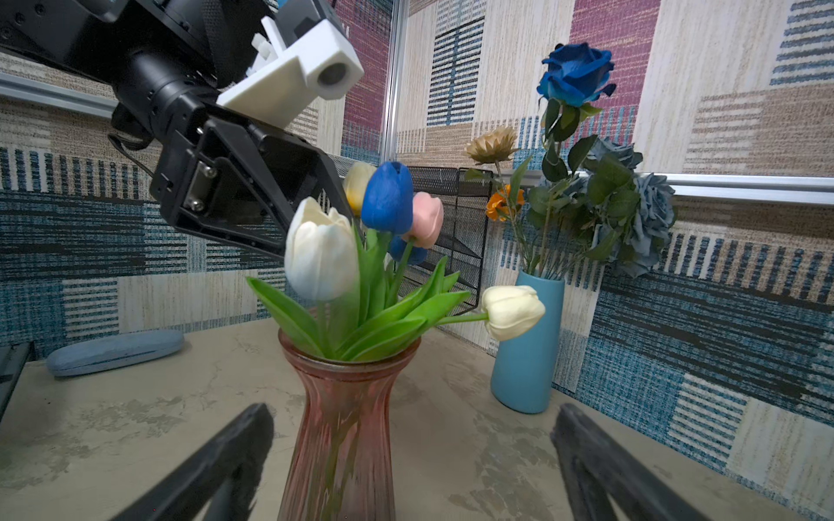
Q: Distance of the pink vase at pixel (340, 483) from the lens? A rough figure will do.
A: 20 centimetres
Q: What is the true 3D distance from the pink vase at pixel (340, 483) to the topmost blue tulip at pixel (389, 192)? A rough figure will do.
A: 18 centimetres
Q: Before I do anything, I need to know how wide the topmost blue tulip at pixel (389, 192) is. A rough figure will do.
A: 3 centimetres
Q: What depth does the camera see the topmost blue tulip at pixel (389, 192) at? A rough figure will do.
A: 18 centimetres
